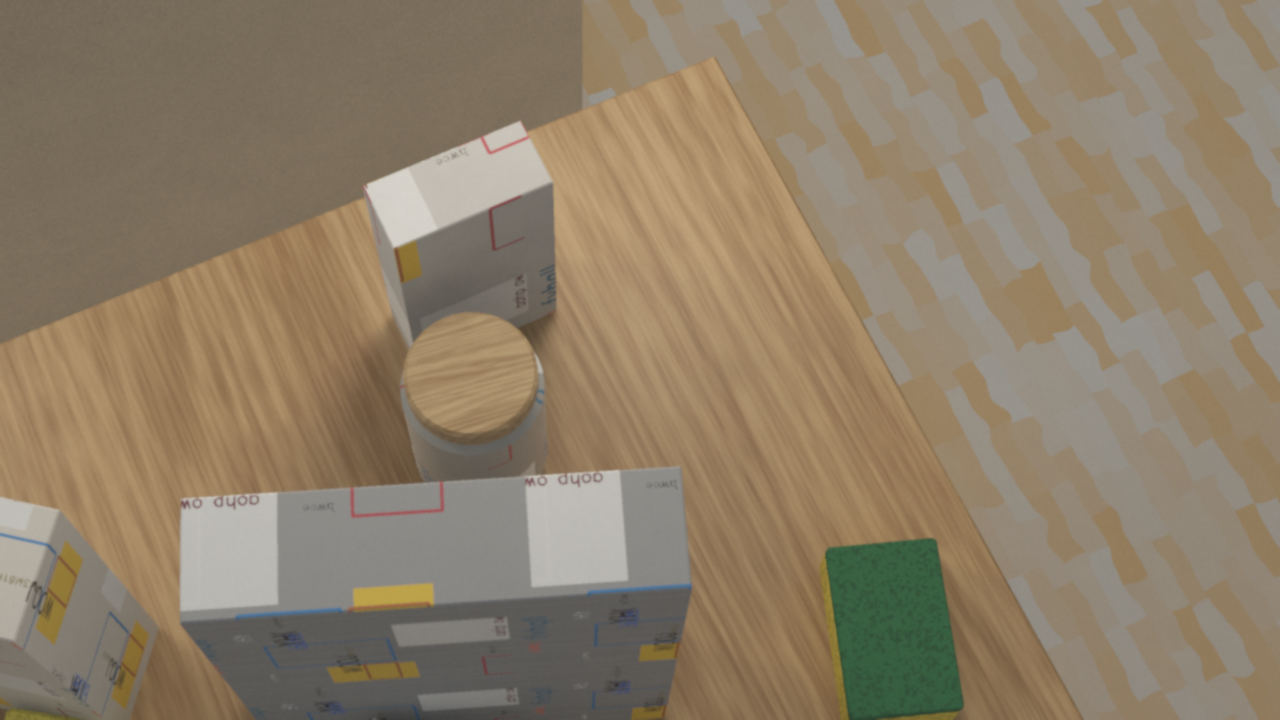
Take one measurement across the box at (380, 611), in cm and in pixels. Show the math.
Actual size ≈ 20.4 cm
Endpoints: (180, 624), (691, 591)
Apparent size = √((691 − 180)² + (624 − 591)²) = 512 px
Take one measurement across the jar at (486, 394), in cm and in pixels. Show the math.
Actual size ≈ 7.1 cm
Endpoints: (401, 400), (544, 391)
Apparent size = √((544 − 401)² + (400 − 391)²) = 143 px
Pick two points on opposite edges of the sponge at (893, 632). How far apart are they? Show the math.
Actual size ≈ 6.4 cm
Endpoints: (830, 642), (950, 624)
Apparent size = √((950 − 830)² + (642 − 624)²) = 121 px
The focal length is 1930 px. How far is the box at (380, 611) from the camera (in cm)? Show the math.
Depth = focal length × actual size ÷ apparent size = 1930 × 20.4 ÷ 512 = 76.9 cm
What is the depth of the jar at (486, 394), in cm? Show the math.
Depth = focal length × actual size ÷ apparent size = 1930 × 7.1 ÷ 143 = 95.8 cm
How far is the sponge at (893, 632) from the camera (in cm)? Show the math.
Depth = focal length × actual size ÷ apparent size = 1930 × 6.4 ÷ 121 = 102.1 cm
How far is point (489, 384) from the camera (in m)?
0.964
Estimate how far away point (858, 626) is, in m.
1.016
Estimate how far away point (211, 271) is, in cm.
111.6
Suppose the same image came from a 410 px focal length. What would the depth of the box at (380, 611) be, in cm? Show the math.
Depth = focal length × actual size ÷ apparent size = 410 × 20.4 ÷ 512 = 16.3 cm
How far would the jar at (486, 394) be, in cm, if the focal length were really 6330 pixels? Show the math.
Depth = focal length × actual size ÷ apparent size = 6330 × 7.1 ÷ 143 = 314.3 cm
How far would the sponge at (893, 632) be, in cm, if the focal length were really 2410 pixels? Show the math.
Depth = focal length × actual size ÷ apparent size = 2410 × 6.4 ÷ 121 = 127.5 cm
